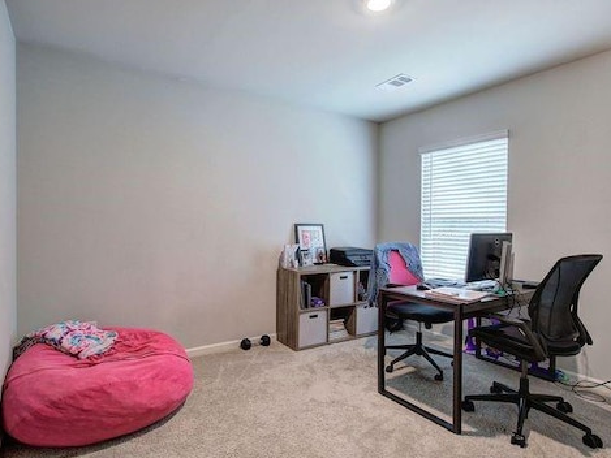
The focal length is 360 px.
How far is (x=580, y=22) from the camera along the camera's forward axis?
2407 mm

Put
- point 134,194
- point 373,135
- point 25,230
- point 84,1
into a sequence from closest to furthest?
point 84,1, point 25,230, point 134,194, point 373,135

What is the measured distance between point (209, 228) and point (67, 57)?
176cm

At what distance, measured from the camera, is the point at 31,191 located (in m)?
2.60

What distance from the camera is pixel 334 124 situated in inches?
170

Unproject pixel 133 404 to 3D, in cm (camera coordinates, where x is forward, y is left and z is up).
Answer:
(196, 97, -98)

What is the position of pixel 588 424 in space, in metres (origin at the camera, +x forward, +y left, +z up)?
(2.28, -1.75, -1.22)

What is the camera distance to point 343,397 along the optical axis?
2.57 metres

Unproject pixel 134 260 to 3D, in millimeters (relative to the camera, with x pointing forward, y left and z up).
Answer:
(3025, 1474, -276)

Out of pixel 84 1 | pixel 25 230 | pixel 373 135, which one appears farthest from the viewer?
pixel 373 135

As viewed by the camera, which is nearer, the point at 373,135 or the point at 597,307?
the point at 597,307

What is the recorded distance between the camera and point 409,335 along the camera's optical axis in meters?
4.09

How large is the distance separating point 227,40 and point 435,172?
101 inches

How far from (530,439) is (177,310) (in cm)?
275

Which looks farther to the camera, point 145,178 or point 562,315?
point 145,178

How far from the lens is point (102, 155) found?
9.44ft

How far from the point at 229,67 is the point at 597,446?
354 cm

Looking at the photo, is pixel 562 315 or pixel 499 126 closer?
pixel 562 315

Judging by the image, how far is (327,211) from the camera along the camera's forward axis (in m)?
4.28

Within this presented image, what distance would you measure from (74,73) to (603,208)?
419 cm

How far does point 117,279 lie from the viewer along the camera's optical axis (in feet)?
9.66

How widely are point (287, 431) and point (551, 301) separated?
68.6 inches

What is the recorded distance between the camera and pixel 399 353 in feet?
11.5
